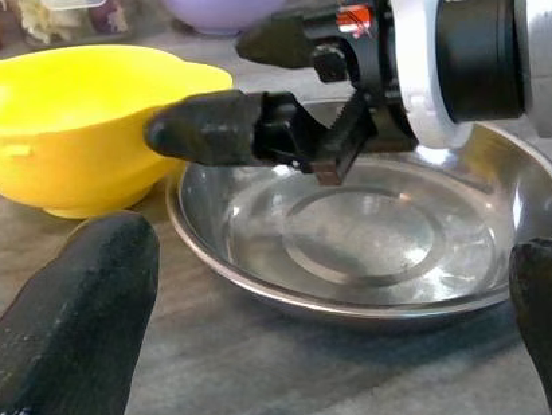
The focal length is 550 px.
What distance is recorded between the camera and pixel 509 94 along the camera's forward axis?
152 mm

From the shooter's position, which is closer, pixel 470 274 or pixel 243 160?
pixel 243 160

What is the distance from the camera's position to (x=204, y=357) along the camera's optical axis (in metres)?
0.186

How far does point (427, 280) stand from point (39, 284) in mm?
168

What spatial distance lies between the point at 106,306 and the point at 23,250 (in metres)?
0.185

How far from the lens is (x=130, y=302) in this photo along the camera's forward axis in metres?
0.085

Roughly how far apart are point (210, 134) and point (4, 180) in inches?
3.90

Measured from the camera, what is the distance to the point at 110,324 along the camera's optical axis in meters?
0.077

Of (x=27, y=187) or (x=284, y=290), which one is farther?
(x=27, y=187)

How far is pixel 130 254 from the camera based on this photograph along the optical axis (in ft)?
0.287

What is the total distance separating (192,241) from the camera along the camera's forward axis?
19.2cm

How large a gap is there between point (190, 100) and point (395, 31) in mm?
79

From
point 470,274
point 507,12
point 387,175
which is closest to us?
point 507,12

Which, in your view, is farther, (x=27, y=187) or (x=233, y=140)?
(x=27, y=187)

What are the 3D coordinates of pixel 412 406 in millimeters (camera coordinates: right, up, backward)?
(43, -62, -168)

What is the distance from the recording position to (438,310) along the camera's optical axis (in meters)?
0.166

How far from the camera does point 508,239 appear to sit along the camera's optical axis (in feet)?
0.725

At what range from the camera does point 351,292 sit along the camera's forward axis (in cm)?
21.1

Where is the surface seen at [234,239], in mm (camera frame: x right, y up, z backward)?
(-17, -13, -226)

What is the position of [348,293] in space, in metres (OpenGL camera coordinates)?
(0.028, -0.033, -0.210)

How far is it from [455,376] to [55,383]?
0.481 feet

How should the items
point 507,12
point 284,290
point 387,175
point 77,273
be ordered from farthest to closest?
1. point 387,175
2. point 284,290
3. point 507,12
4. point 77,273

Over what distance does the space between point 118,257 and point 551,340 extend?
0.069m
